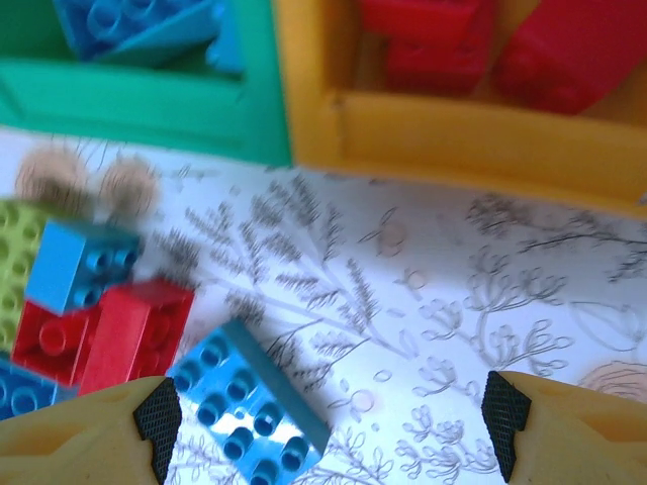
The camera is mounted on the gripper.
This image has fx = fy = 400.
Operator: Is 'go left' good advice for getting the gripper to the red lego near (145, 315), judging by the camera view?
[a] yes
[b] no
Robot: [a] yes
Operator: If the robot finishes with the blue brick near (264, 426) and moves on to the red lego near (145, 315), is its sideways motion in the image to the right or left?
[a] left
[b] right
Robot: [a] left
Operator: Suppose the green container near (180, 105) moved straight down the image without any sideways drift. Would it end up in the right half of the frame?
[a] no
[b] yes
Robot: [a] no
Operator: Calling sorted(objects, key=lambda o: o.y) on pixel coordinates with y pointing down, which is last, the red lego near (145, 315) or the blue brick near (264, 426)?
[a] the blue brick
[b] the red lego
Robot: [a] the blue brick
